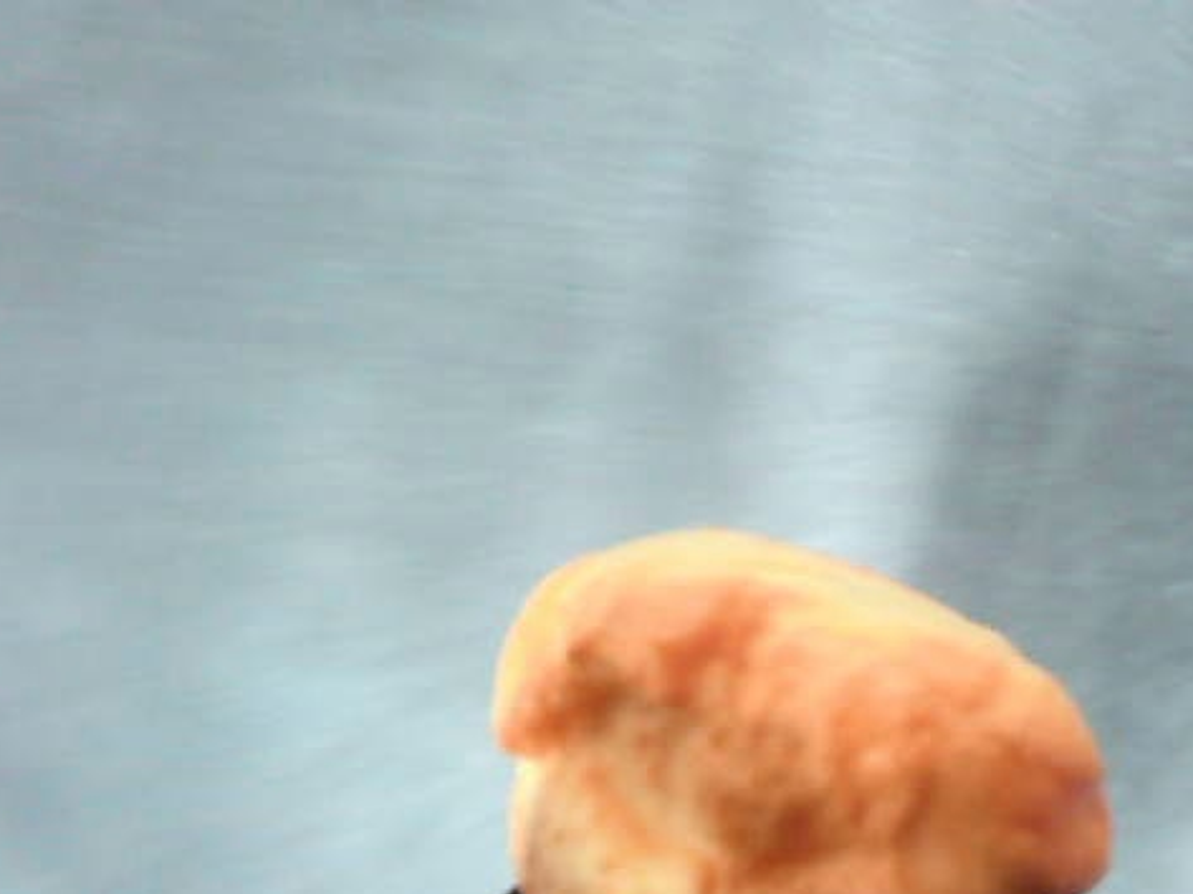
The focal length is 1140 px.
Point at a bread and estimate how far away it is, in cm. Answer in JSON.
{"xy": [792, 847], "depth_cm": 8.1}
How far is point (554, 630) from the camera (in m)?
0.089
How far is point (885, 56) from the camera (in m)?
0.206
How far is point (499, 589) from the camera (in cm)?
23.2
